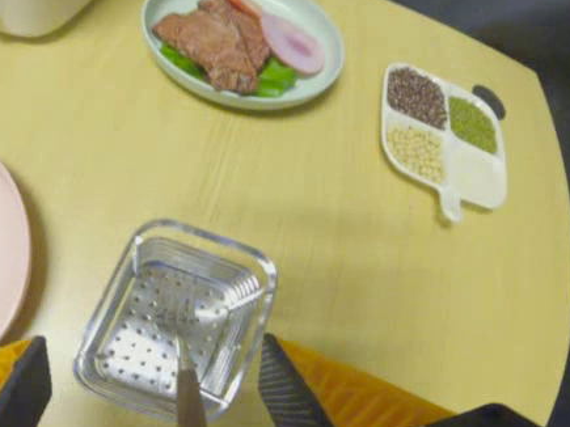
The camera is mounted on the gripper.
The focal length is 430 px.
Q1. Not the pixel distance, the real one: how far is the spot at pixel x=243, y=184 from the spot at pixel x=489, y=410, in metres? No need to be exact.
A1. 0.28 meters

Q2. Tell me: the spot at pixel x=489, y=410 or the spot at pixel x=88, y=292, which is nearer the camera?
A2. The spot at pixel x=489, y=410 is nearer.

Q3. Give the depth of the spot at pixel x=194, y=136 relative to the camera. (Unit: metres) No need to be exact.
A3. Looks like 0.34 meters.

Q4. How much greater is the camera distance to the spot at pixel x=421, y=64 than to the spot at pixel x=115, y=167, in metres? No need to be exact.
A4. Close to 0.16 meters.

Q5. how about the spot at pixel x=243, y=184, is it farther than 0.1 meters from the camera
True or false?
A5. True.

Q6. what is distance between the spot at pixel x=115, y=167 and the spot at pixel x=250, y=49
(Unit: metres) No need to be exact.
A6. Looks like 0.17 meters.

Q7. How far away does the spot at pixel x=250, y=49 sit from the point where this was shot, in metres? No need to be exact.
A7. It's roughly 0.35 meters from the lens.

